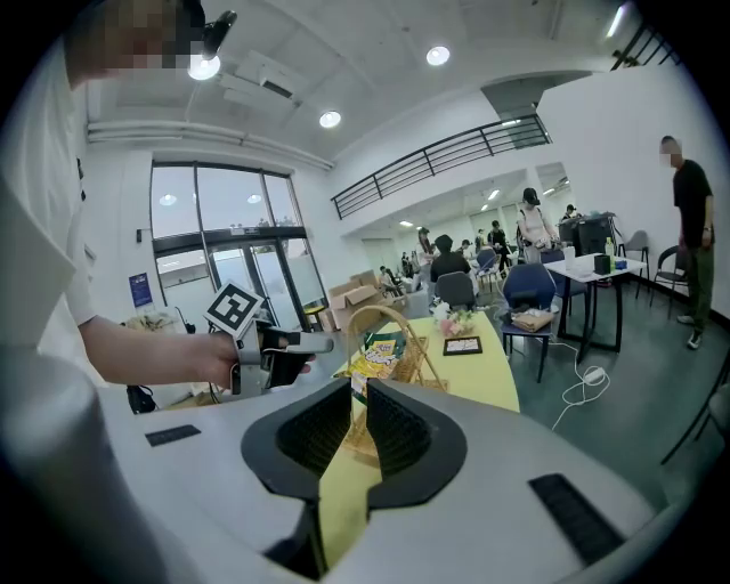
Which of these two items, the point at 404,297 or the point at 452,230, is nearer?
the point at 404,297

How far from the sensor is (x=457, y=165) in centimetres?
304.8

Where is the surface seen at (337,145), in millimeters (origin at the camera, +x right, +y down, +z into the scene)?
(-705, -4316, 4082)

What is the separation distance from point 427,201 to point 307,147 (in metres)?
3.619

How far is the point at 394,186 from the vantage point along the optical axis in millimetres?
4059

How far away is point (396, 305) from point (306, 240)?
114.62 inches

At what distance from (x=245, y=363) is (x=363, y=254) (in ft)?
19.301

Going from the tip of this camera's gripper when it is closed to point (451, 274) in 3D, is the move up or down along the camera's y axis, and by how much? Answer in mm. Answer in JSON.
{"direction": "up", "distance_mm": 273}

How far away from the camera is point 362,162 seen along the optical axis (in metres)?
4.218

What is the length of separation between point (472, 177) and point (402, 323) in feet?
14.509

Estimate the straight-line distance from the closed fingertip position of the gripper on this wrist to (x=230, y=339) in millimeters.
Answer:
180

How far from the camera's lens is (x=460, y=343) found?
2.130 feet

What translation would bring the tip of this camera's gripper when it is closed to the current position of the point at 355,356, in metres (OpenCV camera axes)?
(-0.025, 0.272, 0.765)

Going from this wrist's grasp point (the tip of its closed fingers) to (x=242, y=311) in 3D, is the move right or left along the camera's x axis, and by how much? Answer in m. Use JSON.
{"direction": "left", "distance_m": 0.147}

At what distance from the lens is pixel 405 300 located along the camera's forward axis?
3988mm

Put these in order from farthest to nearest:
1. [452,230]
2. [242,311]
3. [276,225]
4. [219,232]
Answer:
[452,230]
[276,225]
[219,232]
[242,311]

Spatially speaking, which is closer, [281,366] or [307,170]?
[281,366]

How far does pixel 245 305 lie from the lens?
0.204 meters

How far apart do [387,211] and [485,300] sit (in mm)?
3135

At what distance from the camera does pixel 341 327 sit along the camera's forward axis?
3.420 m

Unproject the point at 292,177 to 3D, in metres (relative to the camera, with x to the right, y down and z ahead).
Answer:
(-1.885, -3.205, 4.035)

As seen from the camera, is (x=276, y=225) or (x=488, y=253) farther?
(x=276, y=225)

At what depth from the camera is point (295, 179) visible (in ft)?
13.091

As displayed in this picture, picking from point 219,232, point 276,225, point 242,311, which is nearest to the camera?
point 242,311

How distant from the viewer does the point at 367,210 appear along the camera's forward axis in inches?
176.38

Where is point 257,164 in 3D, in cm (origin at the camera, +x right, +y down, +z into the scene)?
(-251.3, -312.6, 322.4)

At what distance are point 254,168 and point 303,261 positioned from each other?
8.929 feet
